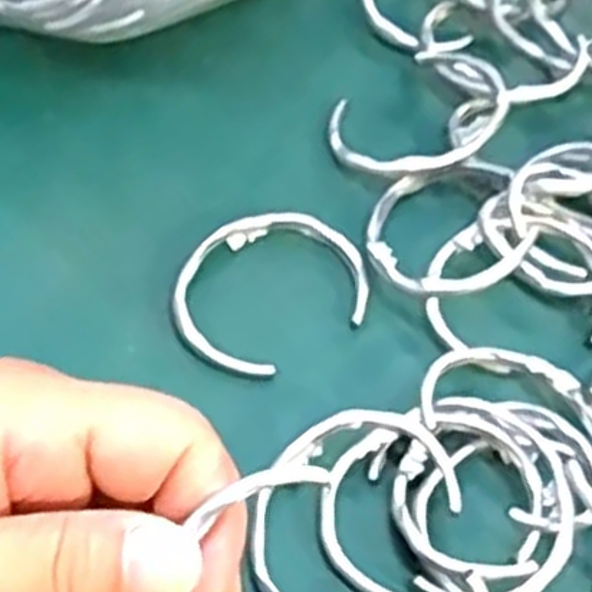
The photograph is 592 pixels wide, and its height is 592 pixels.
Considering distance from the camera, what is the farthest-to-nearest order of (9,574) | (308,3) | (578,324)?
(308,3) > (578,324) > (9,574)

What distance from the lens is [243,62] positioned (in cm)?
41.9

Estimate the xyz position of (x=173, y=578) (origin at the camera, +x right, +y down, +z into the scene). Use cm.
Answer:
(-2.3, 5.3, 19.6)

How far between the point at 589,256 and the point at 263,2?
0.552 ft

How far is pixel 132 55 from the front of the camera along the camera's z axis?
410mm

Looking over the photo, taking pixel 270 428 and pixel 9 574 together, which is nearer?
pixel 9 574

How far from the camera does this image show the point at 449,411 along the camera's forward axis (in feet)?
1.084

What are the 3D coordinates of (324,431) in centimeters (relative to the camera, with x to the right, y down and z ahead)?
(0.8, 4.1, 32.0)

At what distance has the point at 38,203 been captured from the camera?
371 millimetres

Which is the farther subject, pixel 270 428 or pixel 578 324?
pixel 578 324

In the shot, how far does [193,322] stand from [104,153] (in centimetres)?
8.1

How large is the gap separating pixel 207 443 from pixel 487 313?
0.182 metres

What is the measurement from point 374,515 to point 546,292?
0.337 ft

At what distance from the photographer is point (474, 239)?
14.46 inches

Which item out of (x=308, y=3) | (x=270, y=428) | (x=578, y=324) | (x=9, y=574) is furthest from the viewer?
(x=308, y=3)

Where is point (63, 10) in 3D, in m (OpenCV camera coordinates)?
(-0.082, -0.100, 0.378)

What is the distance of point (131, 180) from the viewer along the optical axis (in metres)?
0.379

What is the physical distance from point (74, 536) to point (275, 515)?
0.127m

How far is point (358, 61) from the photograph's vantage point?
42.6 cm

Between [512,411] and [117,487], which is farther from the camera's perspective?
[512,411]

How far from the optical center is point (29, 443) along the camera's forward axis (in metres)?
0.196

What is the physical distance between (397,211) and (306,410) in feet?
0.305

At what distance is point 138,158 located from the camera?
1.260 feet
